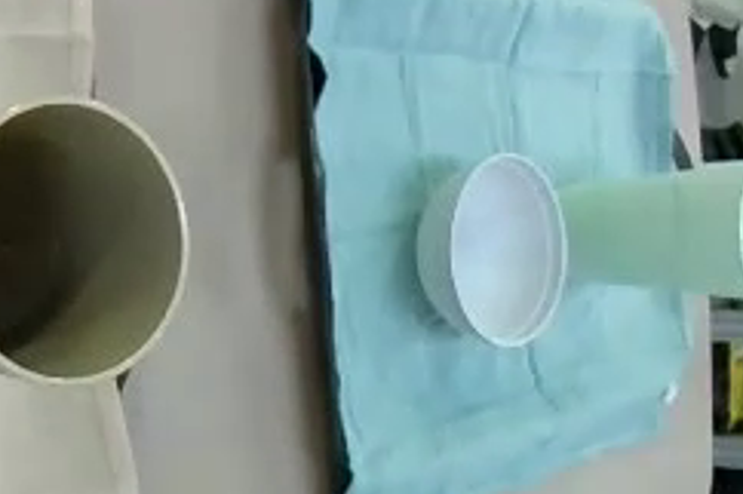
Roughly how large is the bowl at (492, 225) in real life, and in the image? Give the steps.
Physical span ≈ 11.1 cm
Opposite edges: (484, 162), (497, 345)
Span in the image = √((497 - 484)² + (345 - 162)²) = 183 px
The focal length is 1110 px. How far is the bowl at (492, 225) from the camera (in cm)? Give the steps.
Distance from the camera = focal length · physical span / span in the image = 1110 · 11.1 / 183 = 67.3 cm
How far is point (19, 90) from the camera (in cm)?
47.6
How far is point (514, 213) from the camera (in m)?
0.679
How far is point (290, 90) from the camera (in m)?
0.599
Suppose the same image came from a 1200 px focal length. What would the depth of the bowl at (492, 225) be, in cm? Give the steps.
Distance from the camera = focal length · physical span / span in the image = 1200 · 11.1 / 183 = 72.8 cm
